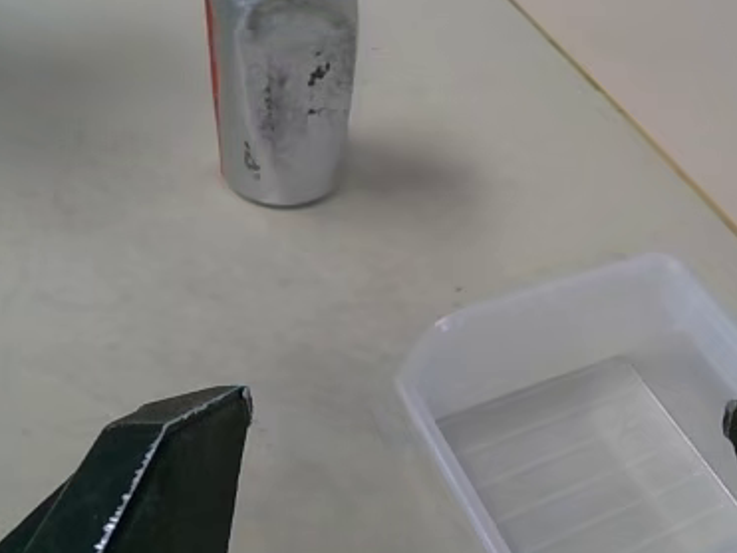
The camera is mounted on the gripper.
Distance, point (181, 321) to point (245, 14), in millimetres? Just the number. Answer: 103
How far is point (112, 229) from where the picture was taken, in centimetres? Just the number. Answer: 30
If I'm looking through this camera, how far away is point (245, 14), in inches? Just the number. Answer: 10
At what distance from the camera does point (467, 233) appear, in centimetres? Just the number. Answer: 32
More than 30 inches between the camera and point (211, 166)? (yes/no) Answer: No
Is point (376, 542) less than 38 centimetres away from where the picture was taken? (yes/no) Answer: Yes
